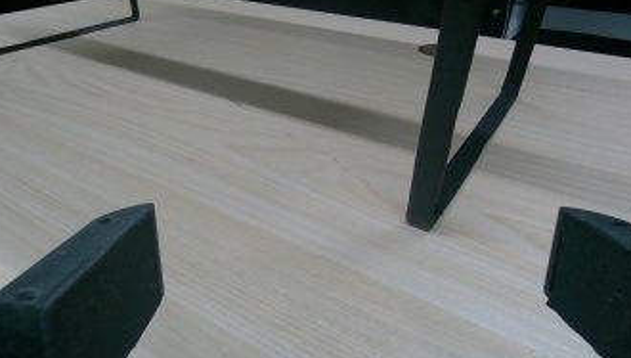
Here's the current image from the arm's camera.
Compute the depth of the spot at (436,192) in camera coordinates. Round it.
5 in
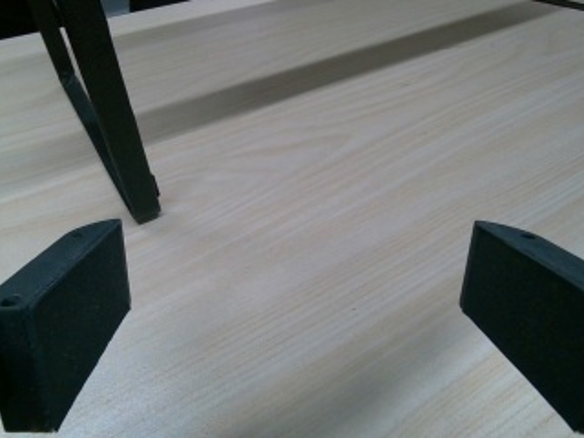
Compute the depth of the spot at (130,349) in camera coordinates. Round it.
6 in
